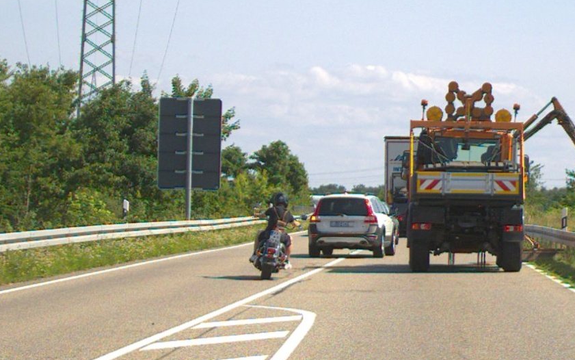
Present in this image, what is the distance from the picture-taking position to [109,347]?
22.3 m

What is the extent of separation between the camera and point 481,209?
46.0m

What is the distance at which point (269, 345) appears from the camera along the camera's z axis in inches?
890

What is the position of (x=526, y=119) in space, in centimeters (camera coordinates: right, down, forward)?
(487, -123, 4765)

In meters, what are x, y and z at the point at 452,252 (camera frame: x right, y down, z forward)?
(3.21, 1.40, 45.58)

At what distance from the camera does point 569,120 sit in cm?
5138

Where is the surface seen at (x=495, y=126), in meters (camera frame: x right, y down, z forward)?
(4.29, -1.08, 48.33)

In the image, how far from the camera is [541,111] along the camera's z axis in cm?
4523

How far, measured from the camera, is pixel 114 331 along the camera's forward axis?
24664mm

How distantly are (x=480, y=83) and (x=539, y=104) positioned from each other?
1.29m

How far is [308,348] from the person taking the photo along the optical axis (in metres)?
22.3

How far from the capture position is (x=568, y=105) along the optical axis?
5150cm

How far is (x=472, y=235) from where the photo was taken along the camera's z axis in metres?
45.9
